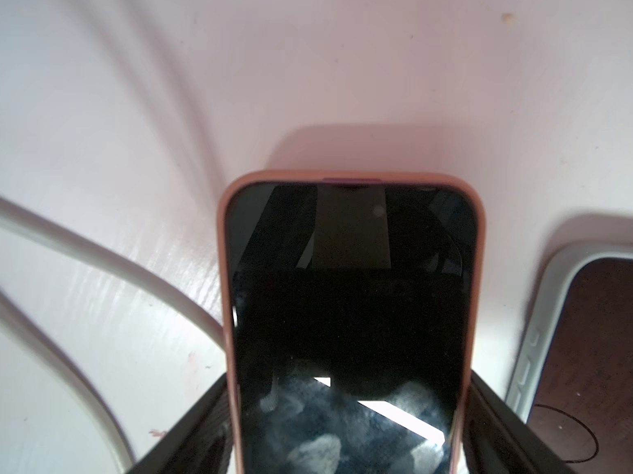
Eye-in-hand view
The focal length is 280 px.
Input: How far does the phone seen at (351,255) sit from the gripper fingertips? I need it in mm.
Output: The fingertips are 46 millimetres from the phone seen at (351,255).
